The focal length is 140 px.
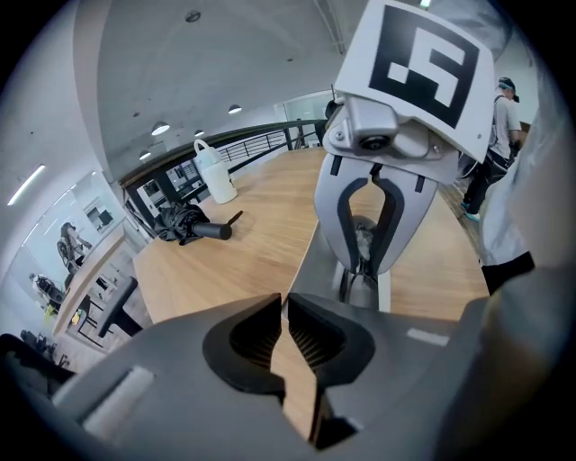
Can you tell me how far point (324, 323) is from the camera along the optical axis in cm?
6.1

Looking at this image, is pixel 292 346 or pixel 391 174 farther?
pixel 292 346

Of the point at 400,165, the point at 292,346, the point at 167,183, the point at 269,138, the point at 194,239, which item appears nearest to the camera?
the point at 400,165

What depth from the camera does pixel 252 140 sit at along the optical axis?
220.69 inches

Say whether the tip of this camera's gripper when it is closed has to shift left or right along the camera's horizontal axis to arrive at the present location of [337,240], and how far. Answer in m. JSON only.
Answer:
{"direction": "right", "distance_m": 0.041}

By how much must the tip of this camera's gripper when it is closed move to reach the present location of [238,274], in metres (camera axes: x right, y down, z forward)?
(-0.075, 0.018, 0.083)

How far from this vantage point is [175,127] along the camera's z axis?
366.2cm

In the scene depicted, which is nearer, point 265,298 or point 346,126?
point 346,126

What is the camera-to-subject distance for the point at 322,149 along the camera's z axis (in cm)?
82.1

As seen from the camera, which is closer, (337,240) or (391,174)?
(391,174)

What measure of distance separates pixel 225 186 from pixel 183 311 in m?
0.367

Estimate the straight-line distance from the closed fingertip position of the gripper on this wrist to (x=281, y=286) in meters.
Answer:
0.059

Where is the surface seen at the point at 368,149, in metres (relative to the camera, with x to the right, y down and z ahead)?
(0.052, -0.048, 0.068)

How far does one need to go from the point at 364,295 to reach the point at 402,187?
0.123 m

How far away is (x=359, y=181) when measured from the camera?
9.3 centimetres

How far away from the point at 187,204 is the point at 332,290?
354 millimetres

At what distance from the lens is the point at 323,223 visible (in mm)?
120

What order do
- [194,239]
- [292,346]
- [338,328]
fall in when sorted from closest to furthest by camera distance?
1. [338,328]
2. [292,346]
3. [194,239]

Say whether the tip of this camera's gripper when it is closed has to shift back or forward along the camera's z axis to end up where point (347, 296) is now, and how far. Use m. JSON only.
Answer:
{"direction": "forward", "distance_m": 0.028}

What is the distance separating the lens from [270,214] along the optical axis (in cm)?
30.5

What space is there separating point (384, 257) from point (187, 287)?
0.277 metres

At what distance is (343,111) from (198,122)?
674.8cm

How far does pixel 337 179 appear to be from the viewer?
0.098 metres

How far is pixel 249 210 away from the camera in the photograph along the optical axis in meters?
0.347

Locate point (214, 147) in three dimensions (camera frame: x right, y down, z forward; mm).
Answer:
(-405, -473, 683)

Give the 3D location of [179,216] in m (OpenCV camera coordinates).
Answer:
(-0.247, -0.025, 0.277)

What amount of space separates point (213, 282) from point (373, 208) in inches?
12.39
